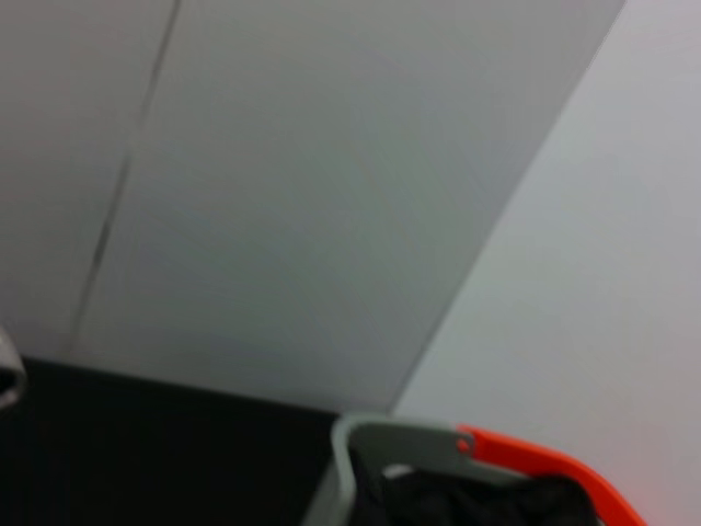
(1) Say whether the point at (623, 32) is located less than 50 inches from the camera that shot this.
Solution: yep
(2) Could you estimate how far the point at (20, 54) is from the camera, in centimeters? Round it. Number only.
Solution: 54
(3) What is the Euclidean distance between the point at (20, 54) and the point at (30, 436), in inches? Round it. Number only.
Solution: 13
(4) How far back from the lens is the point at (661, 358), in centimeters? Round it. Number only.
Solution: 59
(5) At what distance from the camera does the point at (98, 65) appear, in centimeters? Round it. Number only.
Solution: 56
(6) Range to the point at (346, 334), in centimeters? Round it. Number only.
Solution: 82
